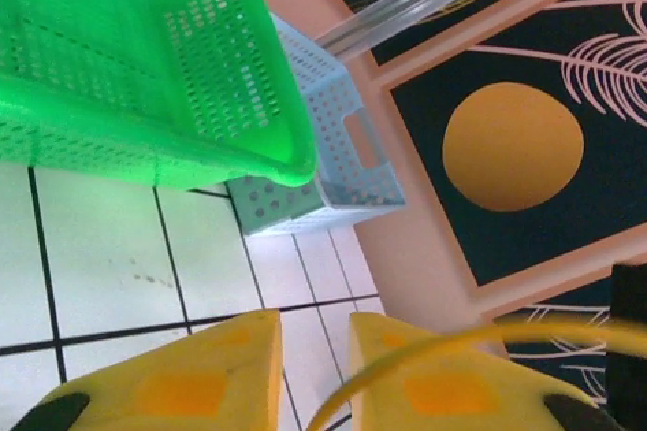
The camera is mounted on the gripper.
Centering the tool tip on the green basket located at (x=126, y=59) calls for a sideways translation of 14 cm left.
The distance between the camera and the green basket located at (x=126, y=59) comes out to 41 cm.
